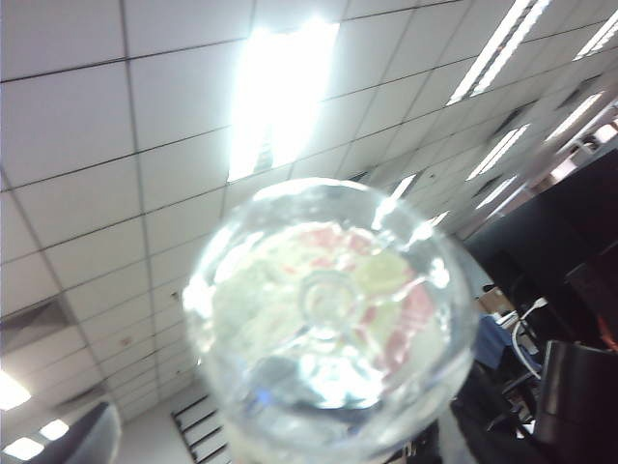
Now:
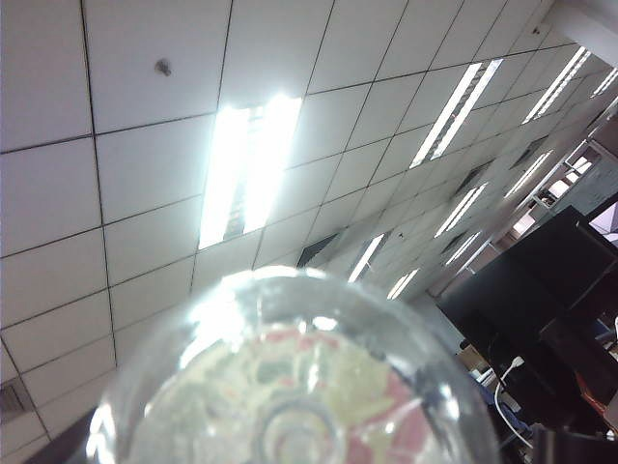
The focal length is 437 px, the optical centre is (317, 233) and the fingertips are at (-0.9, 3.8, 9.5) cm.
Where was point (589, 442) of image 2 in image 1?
[598, 355]
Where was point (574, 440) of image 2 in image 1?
[583, 353]
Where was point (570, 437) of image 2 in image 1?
[580, 350]
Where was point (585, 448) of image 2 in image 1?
[593, 361]
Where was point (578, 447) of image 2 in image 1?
[587, 359]
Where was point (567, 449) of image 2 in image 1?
[575, 360]
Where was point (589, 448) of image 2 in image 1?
[597, 361]
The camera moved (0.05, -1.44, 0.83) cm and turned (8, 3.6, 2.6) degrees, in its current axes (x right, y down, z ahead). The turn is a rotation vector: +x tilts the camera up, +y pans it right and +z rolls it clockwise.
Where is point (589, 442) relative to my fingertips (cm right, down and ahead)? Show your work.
In image 1: (598, 355)
Lens distortion: small
Without the rotation = (598, 355) rotated by (-8, -3.6, -2.6) degrees = (579, 405)
Disparity in y = 405 - 442 = -37 px
Pixels from centre = 405 - 233 = 172 px
Depth = (focal length * move down - pixels from centre * move ahead) / disparity = (437 * (-1.44) - 172 * 0.83) / (-37) = (-629.28 - 142.76) / (-37) = -772.04 / (-37) = 20.9 cm
Right of the camera = (x - centre x) * depth / focal length = (589 - 317) * 20.9 / 437 = 13.0 cm
Down from the camera = (y - centre y) * depth / focal length = (442 - 233) * 20.9 / 437 = 10.0 cm
From the fingertips = (right, down, depth) - fingertips = (13.0, 10.0, 20.9) - (-0.9, 3.8, 9.5) = (13.9, 6.2, 11.4) cm
Between the fingers? no
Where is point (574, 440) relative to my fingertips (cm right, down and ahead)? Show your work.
In image 1: (583, 353)
Lens distortion: small
Without the rotation = (583, 353) rotated by (-8, -3.6, -2.6) degrees = (565, 404)
Disparity in y = 404 - 440 = -36 px
Pixels from centre = 404 - 233 = 171 px
Depth = (focal length * move down - pixels from centre * move ahead) / disparity = (437 * (-1.44) - 171 * 0.83) / (-36) = (-629.28 - 141.93) / (-36) = -771.21 / (-36) = 21.4 cm
Right of the camera = (x - centre x) * depth / focal length = (574 - 317) * 21.4 / 437 = 12.6 cm
Down from the camera = (y - centre y) * depth / focal length = (440 - 233) * 21.4 / 437 = 10.1 cm
From the fingertips = (right, down, depth) - fingertips = (12.6, 10.1, 21.4) - (-0.9, 3.8, 9.5) = (13.5, 6.3, 11.9) cm
Between the fingers? no
